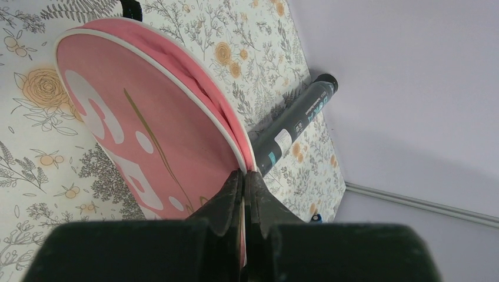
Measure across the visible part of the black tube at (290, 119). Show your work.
Physical size ≈ 6.0 cm
Opposite edges: (283, 113), (303, 130)
Size in pixels = √((303 - 283)² + (130 - 113)²) = 26 px
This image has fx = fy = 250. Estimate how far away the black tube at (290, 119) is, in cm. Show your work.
Distance from the camera = focal length · physical size / size in pixels = 250 · 6.0 / 26 = 57.7 cm
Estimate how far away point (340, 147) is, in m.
0.939
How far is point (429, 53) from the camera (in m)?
0.530
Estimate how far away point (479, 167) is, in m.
0.699
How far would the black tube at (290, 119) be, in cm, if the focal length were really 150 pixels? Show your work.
Distance from the camera = focal length · physical size / size in pixels = 150 · 6.0 / 26 = 34.6 cm
